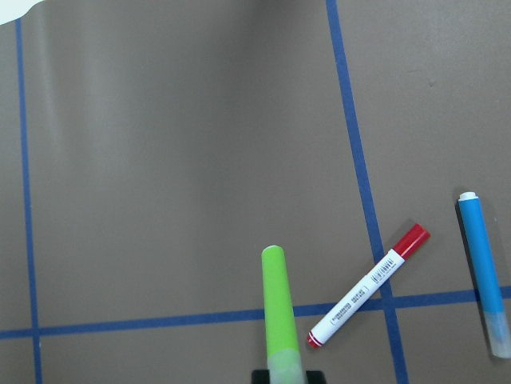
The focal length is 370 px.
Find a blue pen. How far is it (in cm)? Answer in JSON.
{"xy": [471, 210], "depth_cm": 30.6}
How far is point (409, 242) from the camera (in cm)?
31.9
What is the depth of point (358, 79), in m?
0.353
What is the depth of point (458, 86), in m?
0.328
